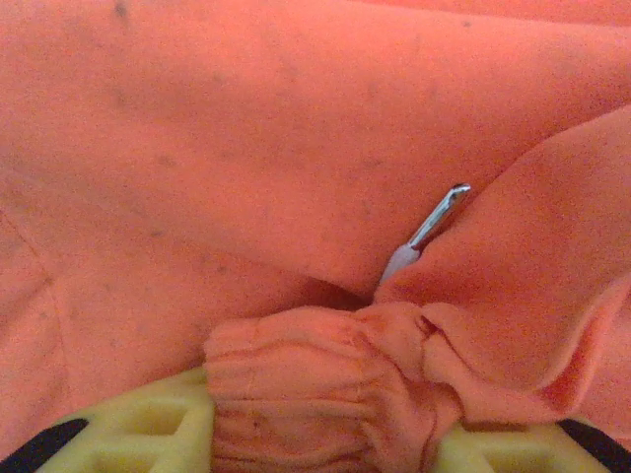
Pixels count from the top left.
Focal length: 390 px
**Question:** Quick sanity check: the surface at (x=476, y=41) more than 5 centimeters out from the camera?
**Answer:** Yes.

**Question:** Guess how far the surface at (x=27, y=424) is from the lens. Measure in centimetres. No need to be exact. Just the number.
**Answer:** 9

**Question:** What is the distance between the surface at (x=174, y=217) and the surface at (x=27, y=424), measured point to point, in centimetres? No need to be exact. Just the number.
**Answer:** 6

**Question:** How far is the surface at (x=543, y=263) from where the picture was taken, in centimetres? No need to be exact. Just the number.
**Answer:** 6

**Question:** How far apart are the surface at (x=543, y=263) and the surface at (x=148, y=46) in real space, point to point, in centimetres? No need to be exact. Just the number.
**Answer:** 7

**Question:** What distance is the surface at (x=174, y=217) from the camera at, in centimetres? No need to be exact. Just the number.
**Answer:** 7

**Question:** How far is the surface at (x=88, y=383) from where the picture was taken, in centimetres? No need to be exact. Just the number.
**Answer:** 9

